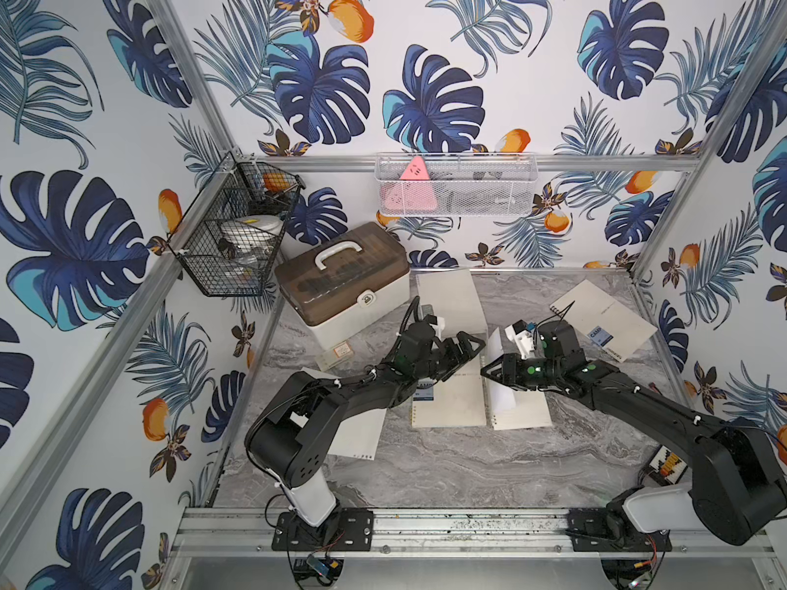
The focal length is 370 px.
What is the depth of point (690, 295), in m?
1.009
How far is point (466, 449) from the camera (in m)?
0.872
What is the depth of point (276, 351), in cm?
104.5
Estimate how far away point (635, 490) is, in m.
0.680
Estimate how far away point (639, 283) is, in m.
1.271
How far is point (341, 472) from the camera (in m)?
0.841
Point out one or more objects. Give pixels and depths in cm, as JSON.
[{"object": "brown lid storage box", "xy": [322, 281], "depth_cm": 99.1}]
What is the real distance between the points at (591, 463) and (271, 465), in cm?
70.0
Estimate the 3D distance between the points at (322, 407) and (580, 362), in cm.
46.2
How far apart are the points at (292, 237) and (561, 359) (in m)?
0.922
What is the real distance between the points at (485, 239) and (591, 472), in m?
0.725
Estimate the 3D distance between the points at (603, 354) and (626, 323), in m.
0.150
